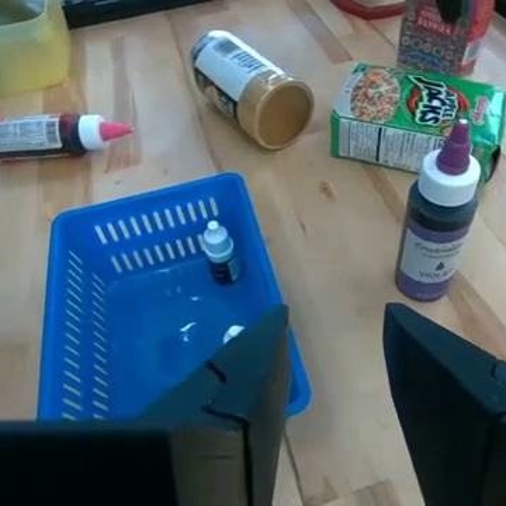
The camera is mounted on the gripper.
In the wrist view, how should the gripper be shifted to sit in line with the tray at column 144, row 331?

left 4.2 inches and down 3.5 inches

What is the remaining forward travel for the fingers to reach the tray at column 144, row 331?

5.7 inches

